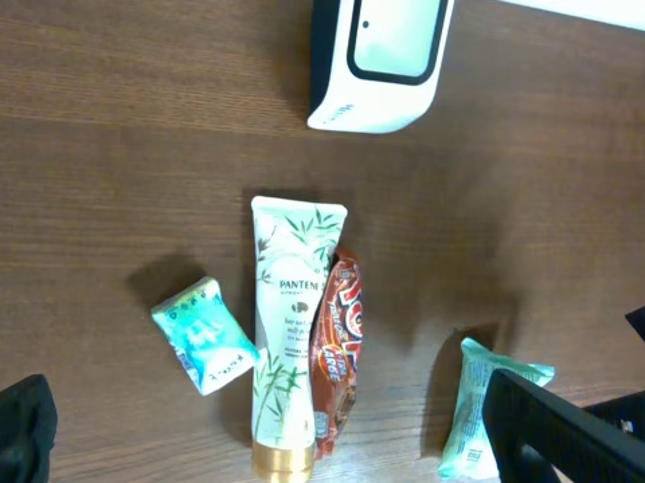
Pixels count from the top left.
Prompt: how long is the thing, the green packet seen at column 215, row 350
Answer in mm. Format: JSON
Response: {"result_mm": 74}

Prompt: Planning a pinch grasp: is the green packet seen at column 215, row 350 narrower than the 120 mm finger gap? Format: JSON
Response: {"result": true}

